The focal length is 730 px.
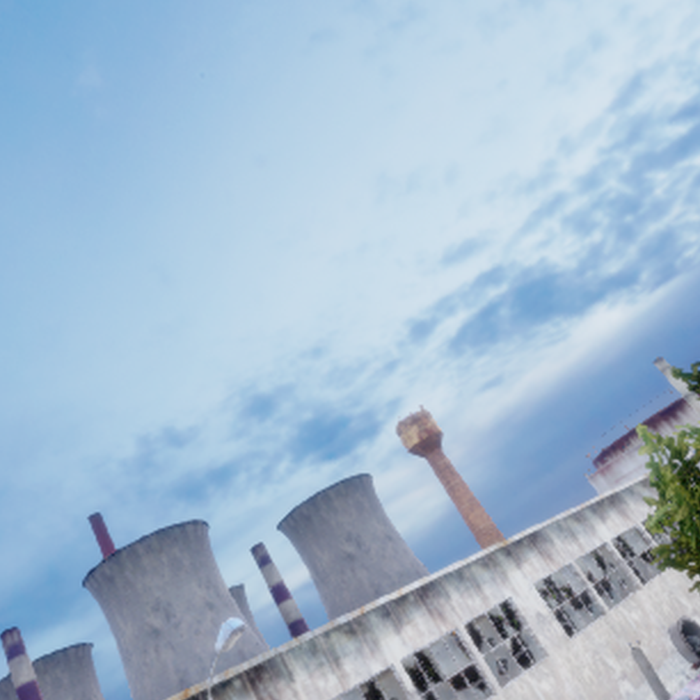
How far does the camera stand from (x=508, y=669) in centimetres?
5737

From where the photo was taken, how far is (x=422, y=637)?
2849cm

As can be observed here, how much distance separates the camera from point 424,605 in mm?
29630

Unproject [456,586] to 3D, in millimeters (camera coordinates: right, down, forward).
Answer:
(3965, 9878, 31456)

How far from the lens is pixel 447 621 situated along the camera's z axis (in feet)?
98.0

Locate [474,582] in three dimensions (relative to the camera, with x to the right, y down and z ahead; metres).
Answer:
(4.82, 9.92, 32.33)

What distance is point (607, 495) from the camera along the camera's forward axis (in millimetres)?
43028

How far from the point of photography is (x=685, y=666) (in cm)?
3767

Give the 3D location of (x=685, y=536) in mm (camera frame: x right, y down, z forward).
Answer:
(4024, 2367, 10024)

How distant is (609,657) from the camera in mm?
34628

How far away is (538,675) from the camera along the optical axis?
31.1 meters

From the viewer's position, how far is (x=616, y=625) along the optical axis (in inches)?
1436
